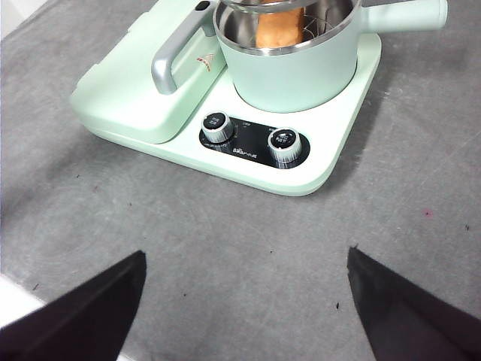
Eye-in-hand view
Question: how to center the jaws on the potato @ (279, 26)? left or right, up or down, how much
(A) left 3.4 centimetres, then down 9.2 centimetres (B) right 3.4 centimetres, then up 9.2 centimetres (C) right 3.4 centimetres, then down 9.2 centimetres (D) left 3.4 centimetres, then up 9.2 centimetres
Answer: B

Question: how much to move the arm left or right and up or down so it lines up with the steamer @ (294, 71)
(A) right 4.7 centimetres, then up 5.0 centimetres (B) right 4.7 centimetres, then down 5.0 centimetres (C) left 4.7 centimetres, then up 5.0 centimetres (D) left 4.7 centimetres, then down 5.0 centimetres
Answer: A

Question: Find the depth of the steamer @ (294, 71).
(A) 19.4 centimetres (B) 59.5 centimetres (C) 33.9 centimetres
Answer: C

Question: Teleop check — nudging the hand 40 centimetres forward, would it still be short of the potato @ (279, 26)?
(A) No (B) Yes
Answer: A

